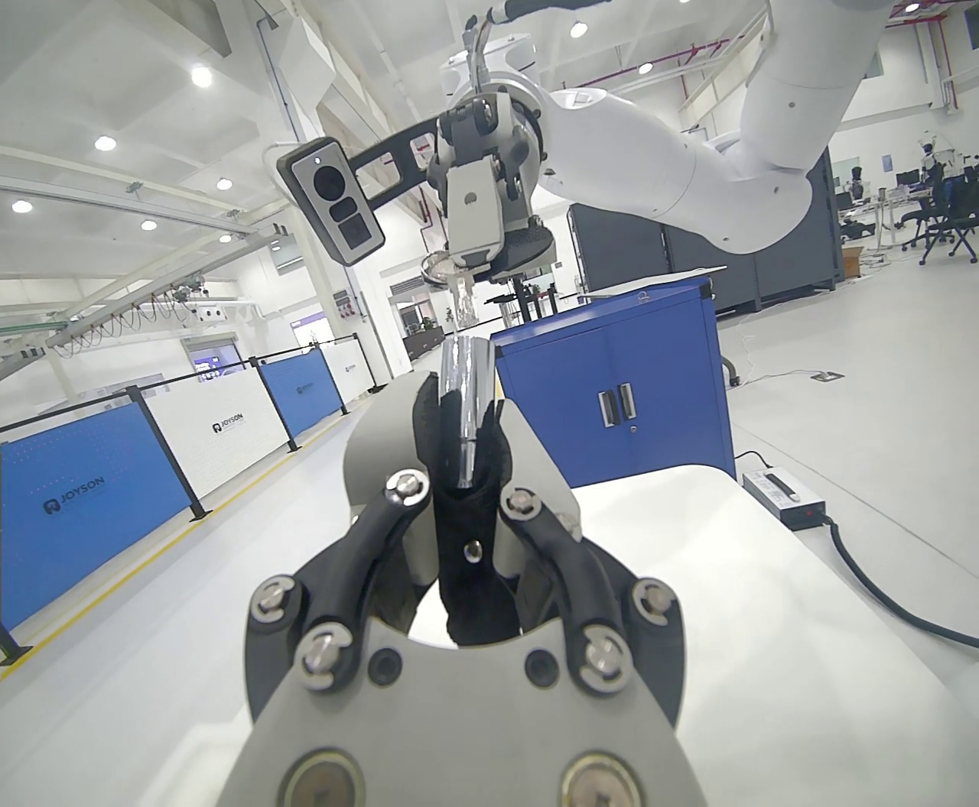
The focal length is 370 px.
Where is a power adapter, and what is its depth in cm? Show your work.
Position in the image: (776, 488)
Opposite edges: (751, 471), (820, 525)
Apparent size = √((820 - 751)² + (525 - 471)²) = 88 px
Real size ≈ 28.0 cm
Distance from the camera = focal length · real size / apparent size = 370 · 28.0 / 88 = 117.7 cm
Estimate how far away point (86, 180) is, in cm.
363.3
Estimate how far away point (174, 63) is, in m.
3.15
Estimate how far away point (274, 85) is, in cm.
381.0
